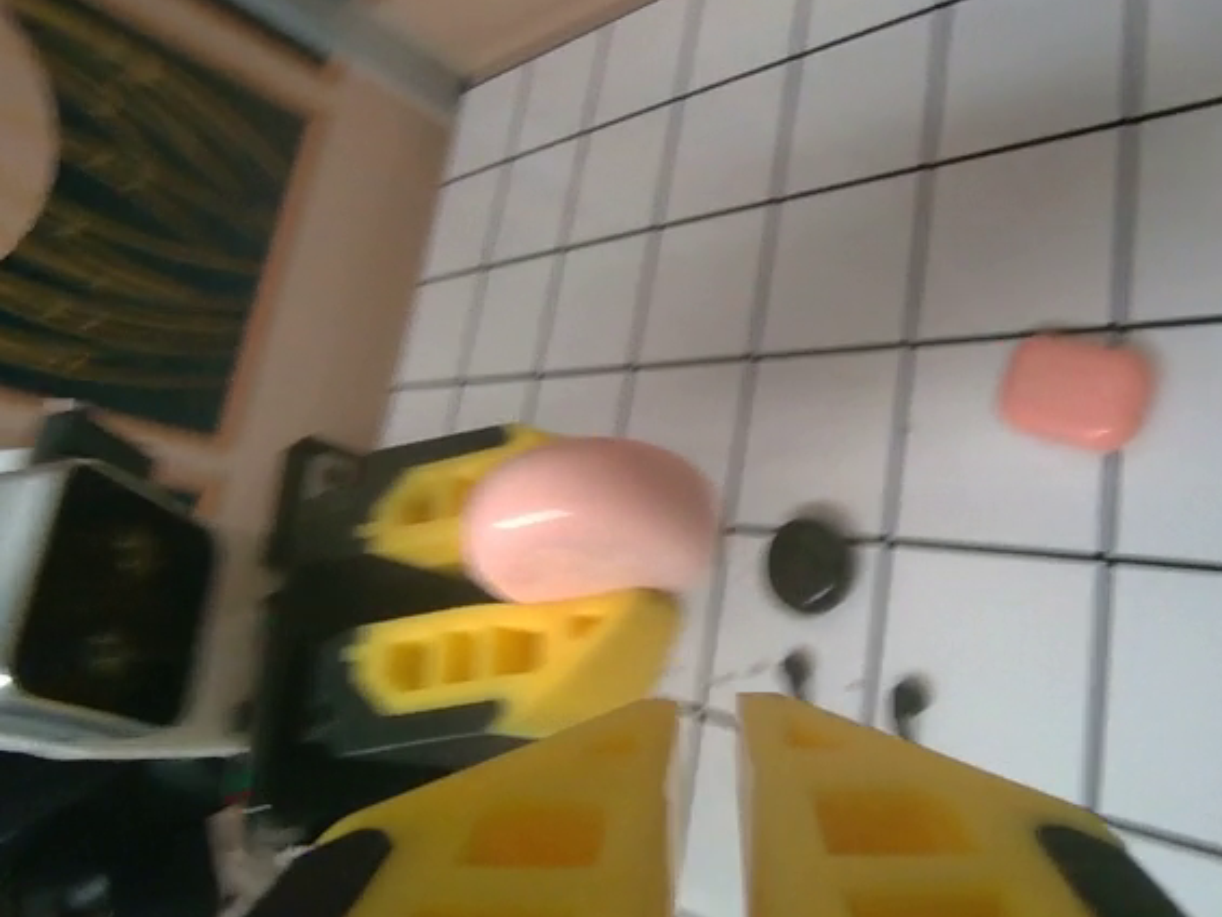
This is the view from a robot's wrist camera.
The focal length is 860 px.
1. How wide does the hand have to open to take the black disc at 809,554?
about 4.3 cm
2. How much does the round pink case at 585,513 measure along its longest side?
about 4.7 cm
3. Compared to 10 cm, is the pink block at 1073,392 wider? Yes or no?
no
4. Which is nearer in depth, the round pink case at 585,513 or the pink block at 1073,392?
the round pink case
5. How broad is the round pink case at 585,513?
about 3.0 cm
